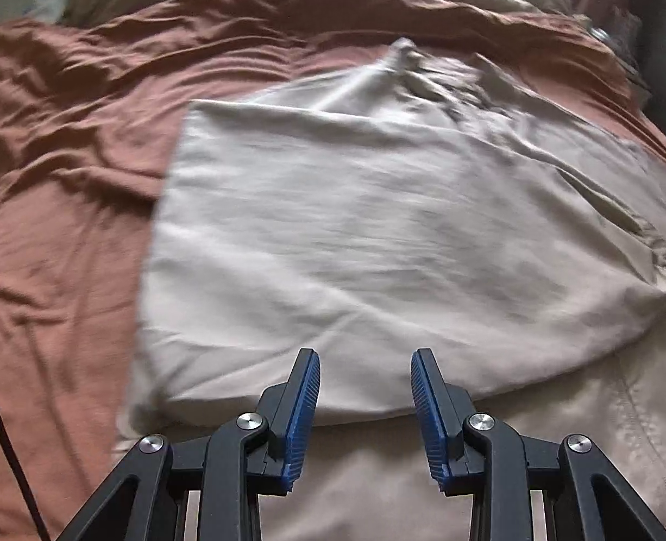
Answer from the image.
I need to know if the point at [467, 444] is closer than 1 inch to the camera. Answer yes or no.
no

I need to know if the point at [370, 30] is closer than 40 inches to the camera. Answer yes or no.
yes

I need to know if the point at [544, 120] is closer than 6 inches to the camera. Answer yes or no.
no

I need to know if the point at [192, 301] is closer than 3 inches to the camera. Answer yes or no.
no

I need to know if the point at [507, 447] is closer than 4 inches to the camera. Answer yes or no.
yes

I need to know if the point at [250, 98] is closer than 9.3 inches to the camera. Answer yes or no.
no

